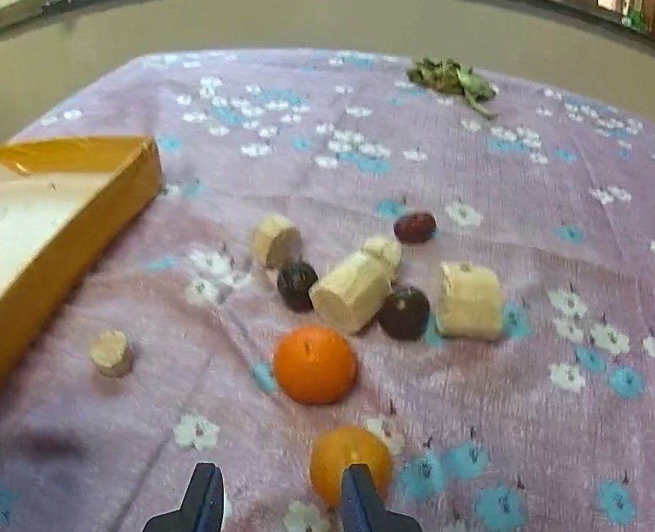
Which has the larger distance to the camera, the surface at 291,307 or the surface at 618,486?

Checking the surface at 291,307 against the surface at 618,486, the farther from the camera turns out to be the surface at 291,307.

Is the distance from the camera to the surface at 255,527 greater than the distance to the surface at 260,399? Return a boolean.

false

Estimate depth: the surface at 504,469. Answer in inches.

The surface at 504,469 has a depth from the camera of 6.8 inches.

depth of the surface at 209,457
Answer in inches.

The surface at 209,457 sits 6.9 inches from the camera.

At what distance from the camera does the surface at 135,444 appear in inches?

The camera depth at the surface at 135,444 is 7.0 inches.

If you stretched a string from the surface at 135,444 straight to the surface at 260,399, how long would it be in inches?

The 3D distance between the surface at 135,444 and the surface at 260,399 comes to 2.4 inches.

